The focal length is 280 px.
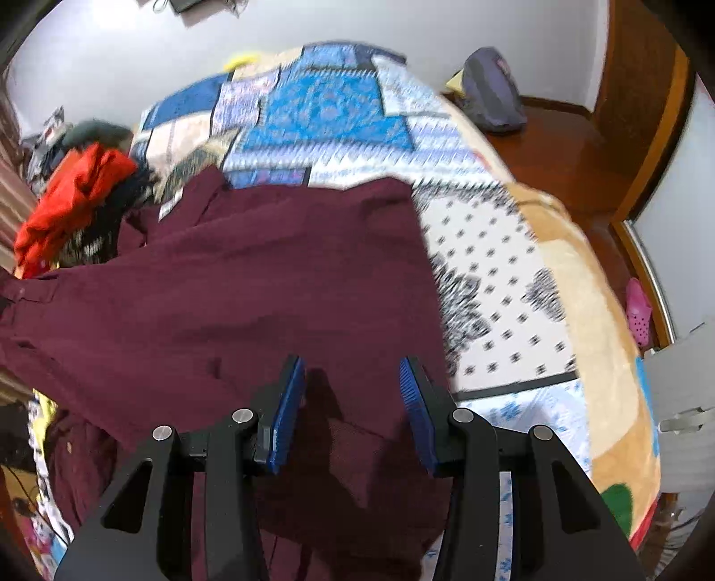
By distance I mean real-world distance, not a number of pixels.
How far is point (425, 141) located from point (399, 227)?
21.8 cm

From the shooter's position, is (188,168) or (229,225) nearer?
(229,225)

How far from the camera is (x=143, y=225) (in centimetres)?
28.5

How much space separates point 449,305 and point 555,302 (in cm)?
8.8

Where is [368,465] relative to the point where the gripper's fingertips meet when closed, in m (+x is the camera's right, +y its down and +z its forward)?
(0.009, 0.055, 0.001)

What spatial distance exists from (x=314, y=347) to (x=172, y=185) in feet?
1.349

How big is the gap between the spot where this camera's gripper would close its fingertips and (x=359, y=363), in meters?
0.032

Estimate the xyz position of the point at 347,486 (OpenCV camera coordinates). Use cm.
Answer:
(-0.1, 10.2, 12.4)

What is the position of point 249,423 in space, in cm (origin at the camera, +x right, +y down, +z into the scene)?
(-3.0, 3.7, 7.2)

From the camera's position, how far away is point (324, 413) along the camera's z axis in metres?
0.147

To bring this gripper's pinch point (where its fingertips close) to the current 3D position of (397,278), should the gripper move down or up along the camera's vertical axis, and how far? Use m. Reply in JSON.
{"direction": "up", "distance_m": 0.050}

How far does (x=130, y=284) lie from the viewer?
0.190 metres

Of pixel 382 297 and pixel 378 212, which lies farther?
pixel 378 212

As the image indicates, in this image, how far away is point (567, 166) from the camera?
84.0 cm

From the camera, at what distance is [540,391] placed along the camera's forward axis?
0.145 metres

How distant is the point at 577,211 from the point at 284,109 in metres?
1.041

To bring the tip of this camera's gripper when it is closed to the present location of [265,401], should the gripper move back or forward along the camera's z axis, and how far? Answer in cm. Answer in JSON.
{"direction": "back", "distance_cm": 4.5}

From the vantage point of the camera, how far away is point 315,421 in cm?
14.4

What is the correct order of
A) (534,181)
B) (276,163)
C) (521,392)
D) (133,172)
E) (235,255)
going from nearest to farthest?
(521,392)
(235,255)
(276,163)
(133,172)
(534,181)

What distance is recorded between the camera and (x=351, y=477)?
0.126 m

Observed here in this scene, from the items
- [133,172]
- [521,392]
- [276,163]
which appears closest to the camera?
[521,392]

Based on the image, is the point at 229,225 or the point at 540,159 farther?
the point at 540,159

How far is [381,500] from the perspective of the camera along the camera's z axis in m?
0.119

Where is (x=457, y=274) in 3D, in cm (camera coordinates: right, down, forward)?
(8.5, -1.8, 20.6)

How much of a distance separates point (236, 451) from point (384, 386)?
0.349 ft

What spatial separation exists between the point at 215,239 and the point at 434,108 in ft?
1.356

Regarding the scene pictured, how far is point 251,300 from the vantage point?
7.09 inches
